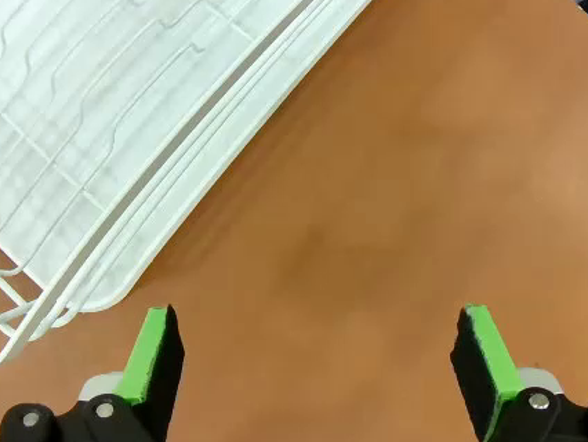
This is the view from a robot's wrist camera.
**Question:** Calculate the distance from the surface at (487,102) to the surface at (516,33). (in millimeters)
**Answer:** about 63 mm

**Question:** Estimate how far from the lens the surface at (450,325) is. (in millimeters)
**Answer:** about 299 mm

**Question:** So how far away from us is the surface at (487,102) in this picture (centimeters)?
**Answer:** about 30 cm

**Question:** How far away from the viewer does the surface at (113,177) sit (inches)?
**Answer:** about 11 in

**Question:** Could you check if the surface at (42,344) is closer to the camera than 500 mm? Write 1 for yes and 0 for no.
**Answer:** 1

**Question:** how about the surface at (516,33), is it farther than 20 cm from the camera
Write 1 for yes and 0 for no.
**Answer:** 1

